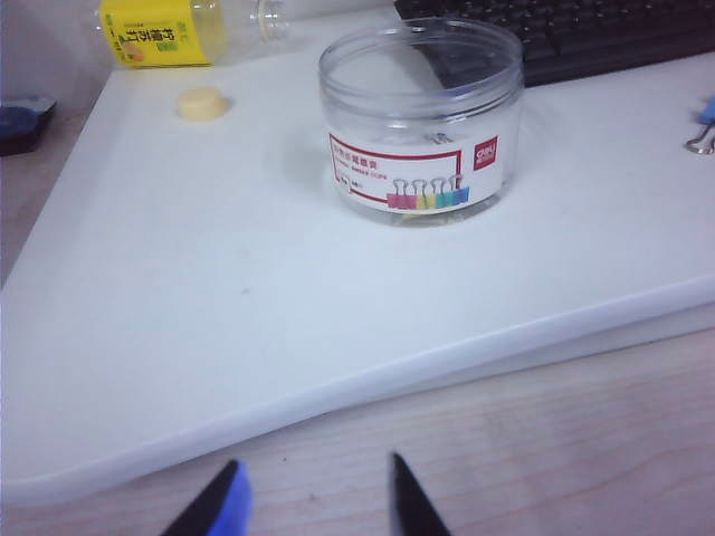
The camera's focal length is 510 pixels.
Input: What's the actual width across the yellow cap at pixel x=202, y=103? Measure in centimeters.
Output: About 4.0 cm
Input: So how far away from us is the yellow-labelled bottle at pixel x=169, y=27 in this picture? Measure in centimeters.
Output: About 42.6 cm
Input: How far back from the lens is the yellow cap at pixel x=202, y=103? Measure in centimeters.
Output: About 36.8 cm
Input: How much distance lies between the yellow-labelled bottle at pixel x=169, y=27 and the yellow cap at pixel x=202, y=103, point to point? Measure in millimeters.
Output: About 111 mm
